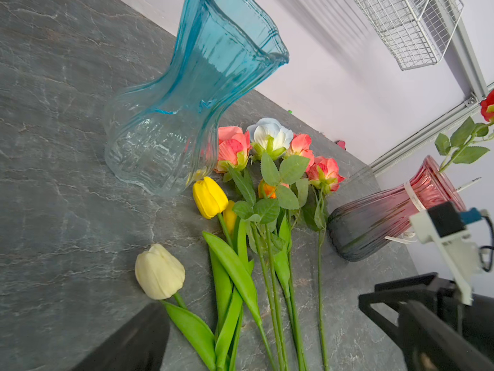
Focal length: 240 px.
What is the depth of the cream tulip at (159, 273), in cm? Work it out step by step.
True size ≈ 4.3 cm
Edge pixels: (143, 252), (174, 293)
Size in the image = √((174 - 143)² + (293 - 252)²) = 51 px
Depth = focal length × true size / size in the image = 240 × 4.3 / 51 = 20.2 cm
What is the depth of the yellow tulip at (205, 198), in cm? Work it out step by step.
True size ≈ 3.2 cm
Edge pixels: (196, 204), (221, 189)
Size in the image = √((221 - 196)² + (204 - 189)²) = 29 px
Depth = focal length × true size / size in the image = 240 × 3.2 / 29 = 26.5 cm
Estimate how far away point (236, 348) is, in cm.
23.2
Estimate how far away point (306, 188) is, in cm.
44.4
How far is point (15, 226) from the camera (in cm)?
18.4
